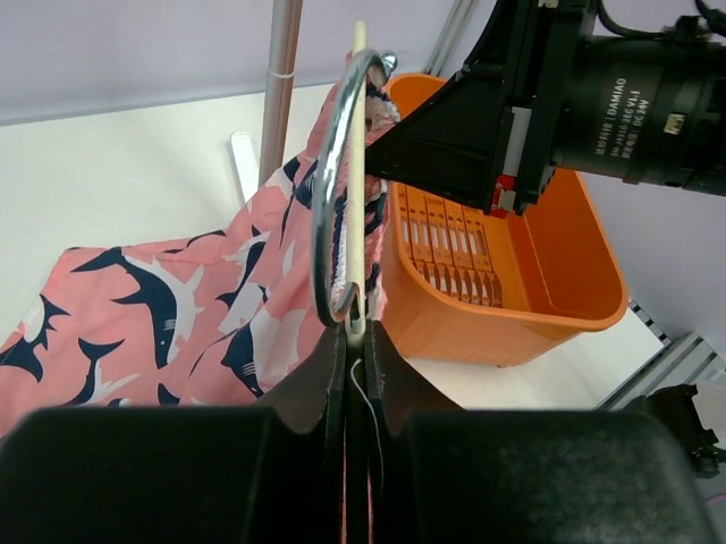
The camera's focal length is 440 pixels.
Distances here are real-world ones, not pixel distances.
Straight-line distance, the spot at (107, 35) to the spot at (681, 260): 916 mm.
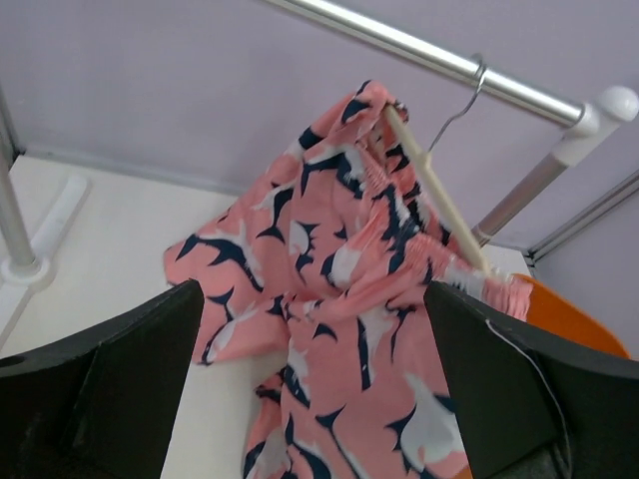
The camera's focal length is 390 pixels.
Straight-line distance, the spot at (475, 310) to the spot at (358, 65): 554 mm.
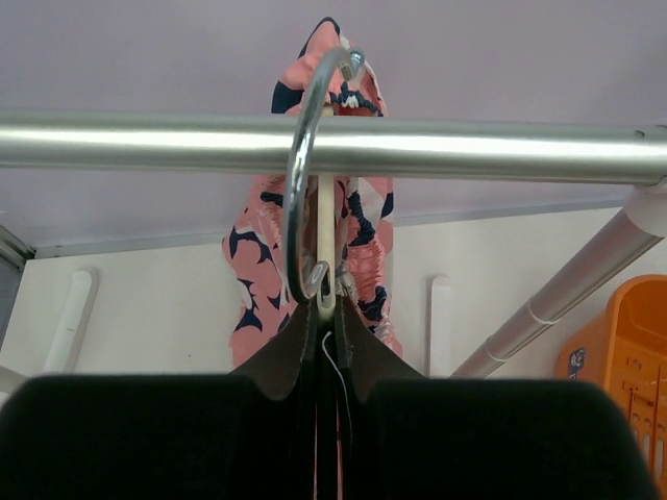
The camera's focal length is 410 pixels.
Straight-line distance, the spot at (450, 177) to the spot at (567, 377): 490 mm.
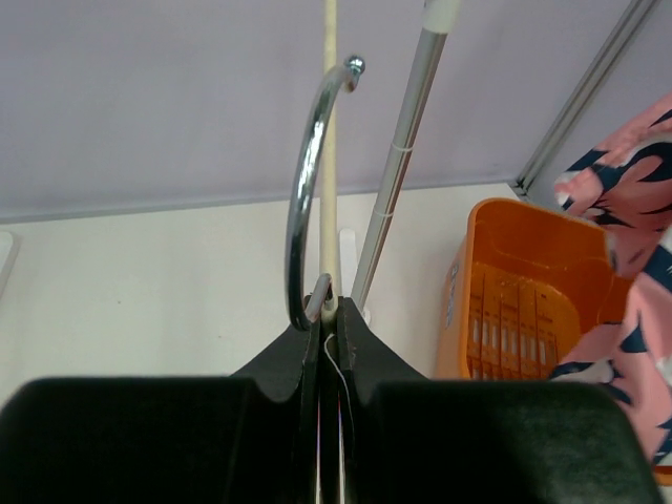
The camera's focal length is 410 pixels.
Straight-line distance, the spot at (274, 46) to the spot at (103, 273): 432 mm.
